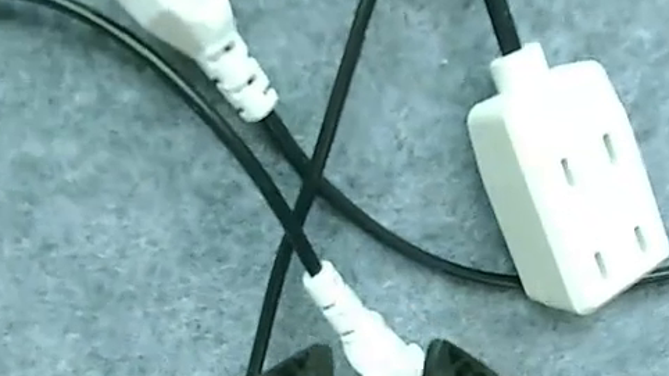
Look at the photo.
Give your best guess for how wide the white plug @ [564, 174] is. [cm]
3.4cm
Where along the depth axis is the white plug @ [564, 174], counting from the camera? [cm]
13.4cm
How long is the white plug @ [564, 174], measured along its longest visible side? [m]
0.059m
